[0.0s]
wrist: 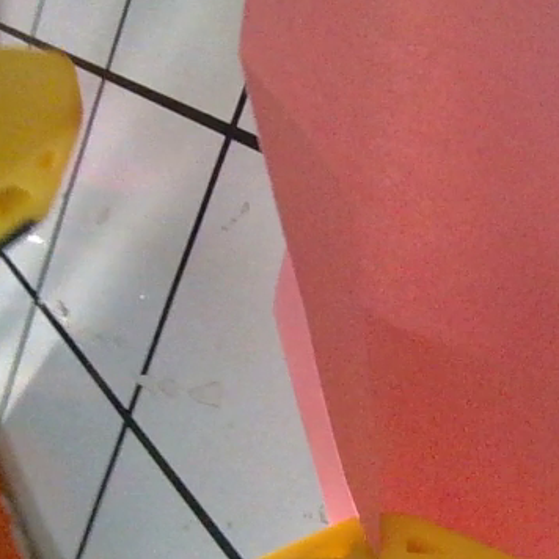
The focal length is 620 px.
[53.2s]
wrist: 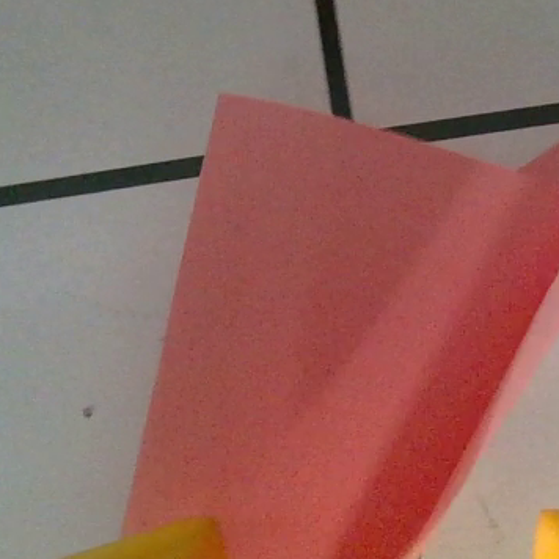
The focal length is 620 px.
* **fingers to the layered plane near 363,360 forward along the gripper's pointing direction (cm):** 3
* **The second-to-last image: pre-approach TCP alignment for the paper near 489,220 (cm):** right: 2, up: 4
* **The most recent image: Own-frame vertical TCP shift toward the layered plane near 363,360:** up
